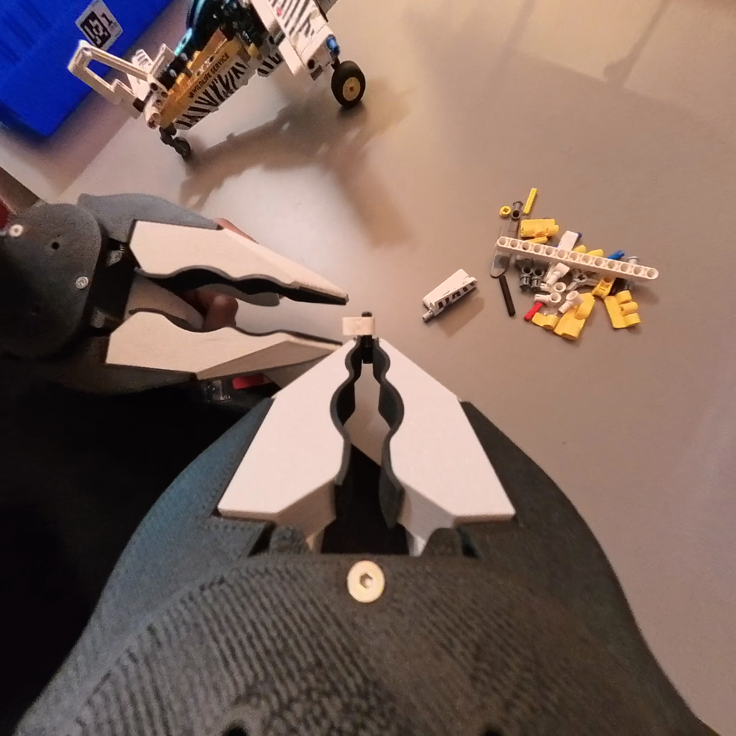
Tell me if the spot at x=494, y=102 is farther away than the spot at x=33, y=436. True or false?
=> true
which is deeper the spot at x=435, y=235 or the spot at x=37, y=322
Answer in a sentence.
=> Comparing the spot at x=37, y=322 and the spot at x=435, y=235, the more distant object is the spot at x=435, y=235.
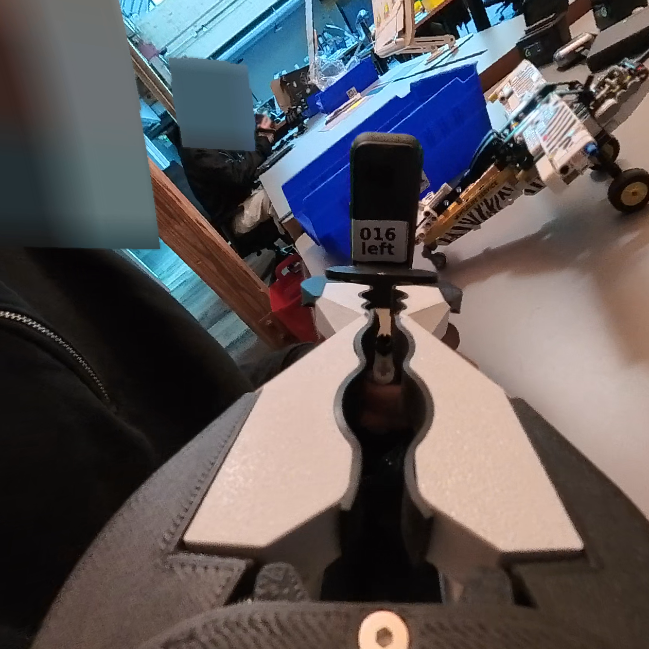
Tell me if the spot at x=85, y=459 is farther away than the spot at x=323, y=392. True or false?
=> true
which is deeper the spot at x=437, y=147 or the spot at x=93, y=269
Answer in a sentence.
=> Comparing the spot at x=93, y=269 and the spot at x=437, y=147, the more distant object is the spot at x=437, y=147.
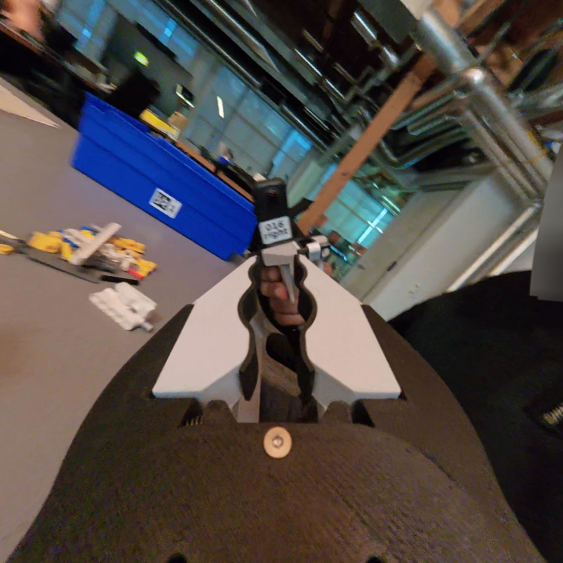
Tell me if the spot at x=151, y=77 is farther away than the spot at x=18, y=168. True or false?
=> true
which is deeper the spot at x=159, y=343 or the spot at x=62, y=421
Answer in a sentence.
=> Comparing the spot at x=62, y=421 and the spot at x=159, y=343, the more distant object is the spot at x=62, y=421.
